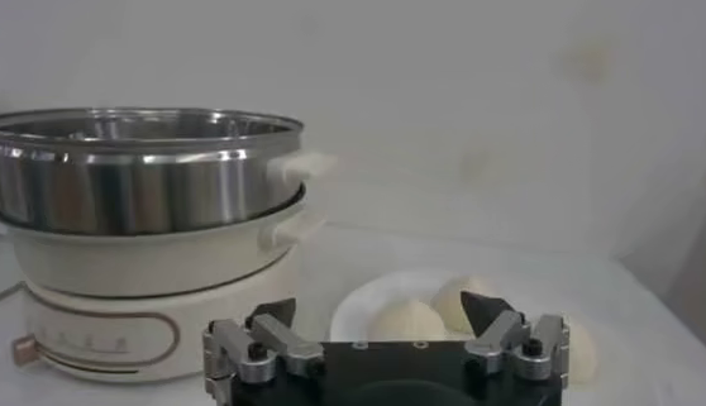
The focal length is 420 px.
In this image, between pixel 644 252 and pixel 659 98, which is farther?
pixel 644 252

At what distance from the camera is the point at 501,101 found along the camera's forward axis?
0.674 m

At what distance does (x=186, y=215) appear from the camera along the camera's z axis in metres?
0.336

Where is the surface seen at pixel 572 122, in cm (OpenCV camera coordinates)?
(35.3, -13.0, 66.1)

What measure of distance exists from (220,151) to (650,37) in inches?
25.52

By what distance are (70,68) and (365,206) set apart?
0.620 meters

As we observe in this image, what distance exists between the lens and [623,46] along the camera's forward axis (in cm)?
62.1

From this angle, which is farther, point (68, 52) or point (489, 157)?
point (68, 52)

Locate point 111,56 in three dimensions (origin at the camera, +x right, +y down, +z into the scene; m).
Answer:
(-0.447, -0.272, 0.779)

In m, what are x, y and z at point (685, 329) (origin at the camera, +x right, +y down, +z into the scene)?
(0.447, 0.170, 0.544)

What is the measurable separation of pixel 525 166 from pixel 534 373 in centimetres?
60.3

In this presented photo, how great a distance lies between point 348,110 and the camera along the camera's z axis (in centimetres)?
72.4

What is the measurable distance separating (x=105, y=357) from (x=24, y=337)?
0.330 feet

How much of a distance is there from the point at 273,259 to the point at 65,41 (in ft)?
2.260

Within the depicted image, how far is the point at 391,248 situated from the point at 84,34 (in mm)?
691

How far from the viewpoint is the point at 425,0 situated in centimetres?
65.8

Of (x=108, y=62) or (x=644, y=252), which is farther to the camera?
(x=108, y=62)

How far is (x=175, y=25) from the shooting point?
74.6 cm

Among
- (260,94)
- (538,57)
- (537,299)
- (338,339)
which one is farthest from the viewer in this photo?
(260,94)

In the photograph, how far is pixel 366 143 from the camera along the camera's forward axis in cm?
73.1

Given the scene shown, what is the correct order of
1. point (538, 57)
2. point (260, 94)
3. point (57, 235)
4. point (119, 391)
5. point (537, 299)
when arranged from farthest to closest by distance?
point (260, 94) > point (538, 57) > point (537, 299) > point (119, 391) > point (57, 235)

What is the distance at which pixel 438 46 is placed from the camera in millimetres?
672

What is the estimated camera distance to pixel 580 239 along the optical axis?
2.314 feet
